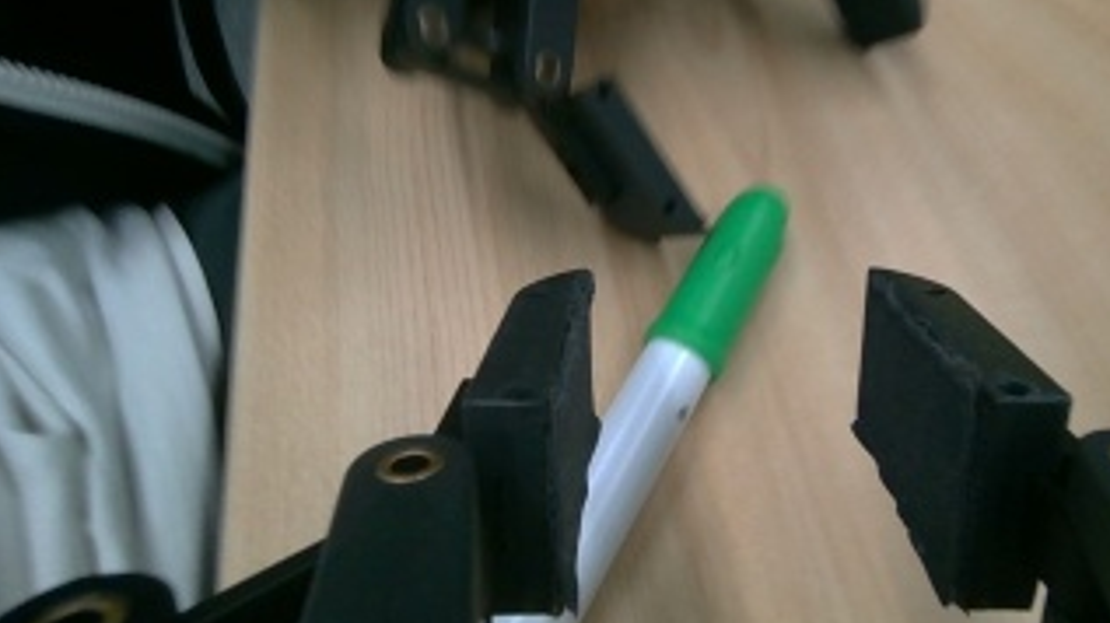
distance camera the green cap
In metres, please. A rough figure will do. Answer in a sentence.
From where the picture was taken, the green cap is about 0.16 m away.
